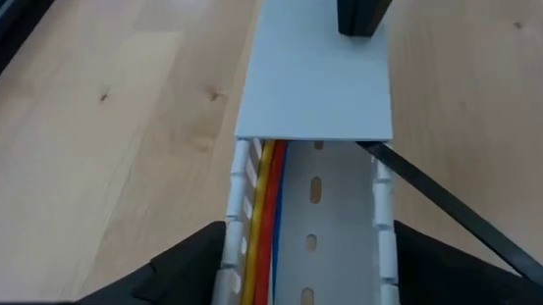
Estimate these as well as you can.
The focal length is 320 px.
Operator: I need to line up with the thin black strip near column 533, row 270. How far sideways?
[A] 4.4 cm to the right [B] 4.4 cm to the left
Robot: A
